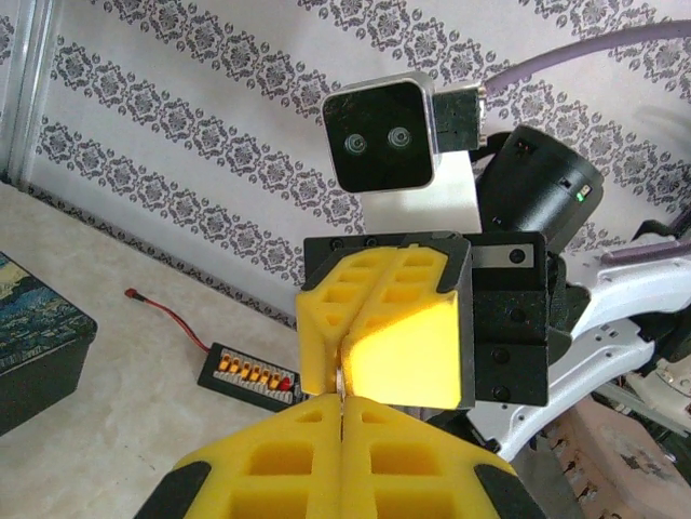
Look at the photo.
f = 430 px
Prompt: the depth at point (334,178)? (in cm)
Response: 68.6

Prompt: What's the range from the camera to point (663,409)? (in cm)
Response: 48.7

Prompt: How far does the camera sit from point (50,336)? (in cm)
Response: 37.1

